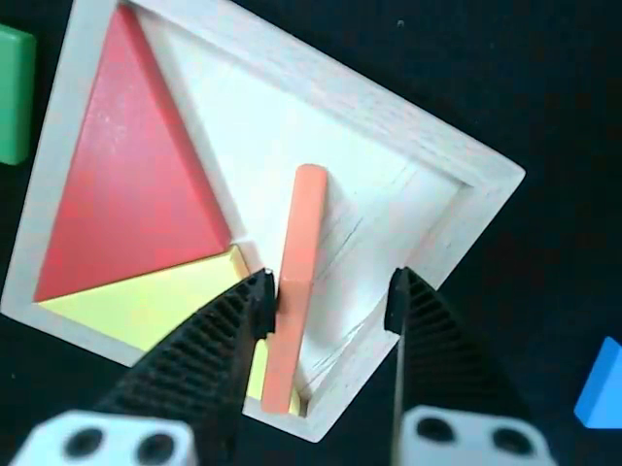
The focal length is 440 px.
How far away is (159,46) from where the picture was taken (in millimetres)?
114

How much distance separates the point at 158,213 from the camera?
0.415 feet

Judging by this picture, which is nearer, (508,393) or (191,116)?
(508,393)

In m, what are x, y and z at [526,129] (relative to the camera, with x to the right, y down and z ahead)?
(0.060, -0.027, 0.121)

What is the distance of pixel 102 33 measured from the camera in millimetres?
108

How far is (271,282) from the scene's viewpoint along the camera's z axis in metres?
0.12

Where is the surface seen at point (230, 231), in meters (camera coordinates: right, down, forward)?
(-0.023, 0.002, 0.137)

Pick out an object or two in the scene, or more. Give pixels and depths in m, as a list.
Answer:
- square wooden tray (418, 141): 0.119 m

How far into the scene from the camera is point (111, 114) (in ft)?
0.38

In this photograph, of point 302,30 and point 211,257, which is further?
point 211,257

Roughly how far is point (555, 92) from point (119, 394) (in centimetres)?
12.6

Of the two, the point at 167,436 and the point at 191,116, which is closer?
the point at 167,436

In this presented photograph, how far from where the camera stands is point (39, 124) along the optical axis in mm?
127

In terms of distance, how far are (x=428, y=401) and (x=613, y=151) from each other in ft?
0.30

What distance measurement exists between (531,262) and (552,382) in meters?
0.05

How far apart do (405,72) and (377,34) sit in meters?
0.01

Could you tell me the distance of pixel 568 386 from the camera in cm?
16.0

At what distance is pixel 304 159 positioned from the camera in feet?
0.41
